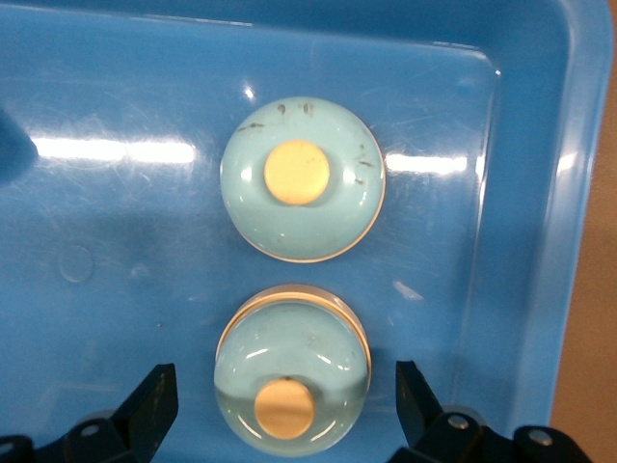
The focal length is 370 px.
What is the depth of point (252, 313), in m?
0.141
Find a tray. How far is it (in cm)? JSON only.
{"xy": [127, 265], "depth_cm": 16.3}
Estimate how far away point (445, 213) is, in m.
0.155
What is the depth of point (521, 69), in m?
0.139
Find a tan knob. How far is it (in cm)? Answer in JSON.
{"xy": [283, 402], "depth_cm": 12.0}
